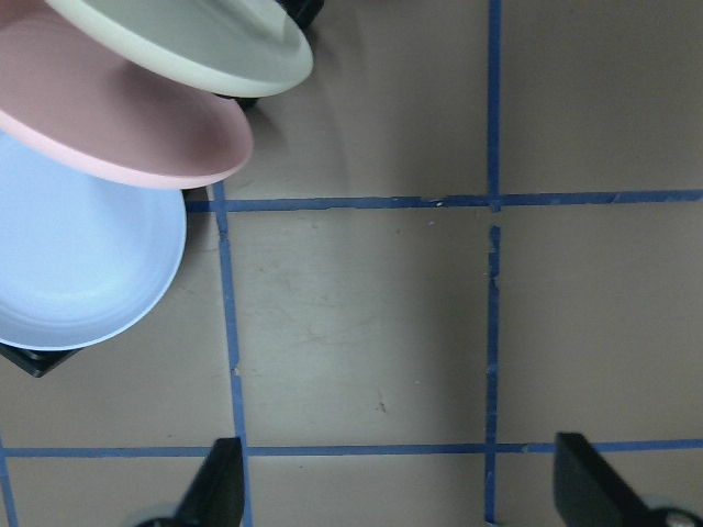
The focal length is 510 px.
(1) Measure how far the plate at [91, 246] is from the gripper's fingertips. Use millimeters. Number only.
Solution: 346
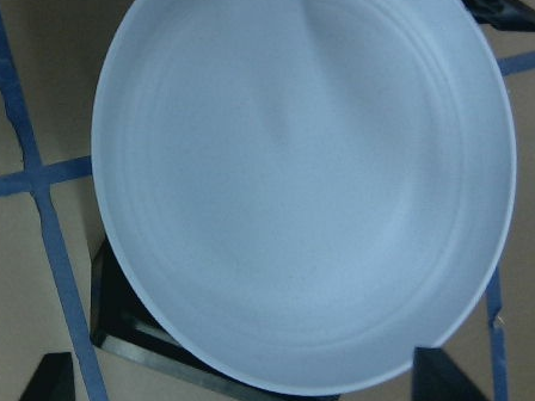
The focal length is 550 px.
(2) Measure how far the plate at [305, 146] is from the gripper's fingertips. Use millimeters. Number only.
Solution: 127
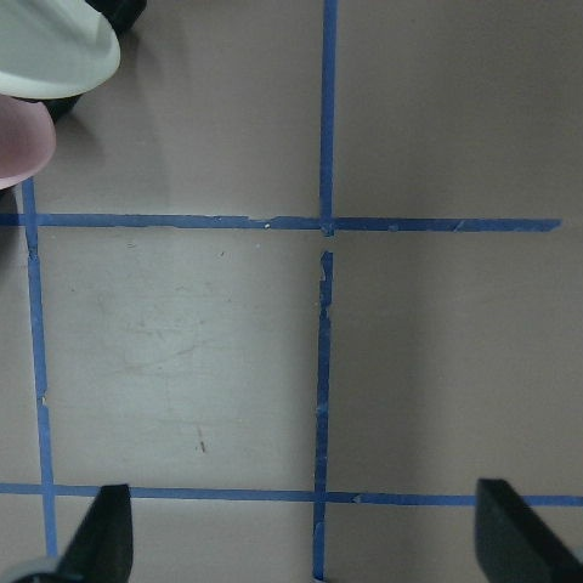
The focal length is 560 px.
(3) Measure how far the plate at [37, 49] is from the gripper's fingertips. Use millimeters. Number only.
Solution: 285
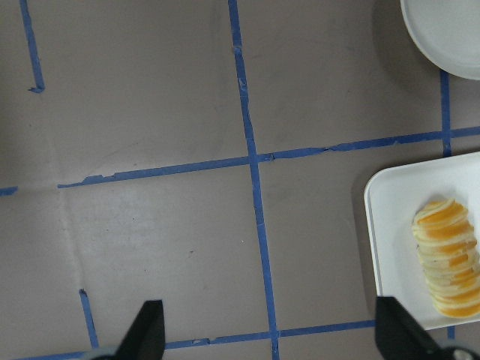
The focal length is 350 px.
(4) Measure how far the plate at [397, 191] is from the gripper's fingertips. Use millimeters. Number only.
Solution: 334
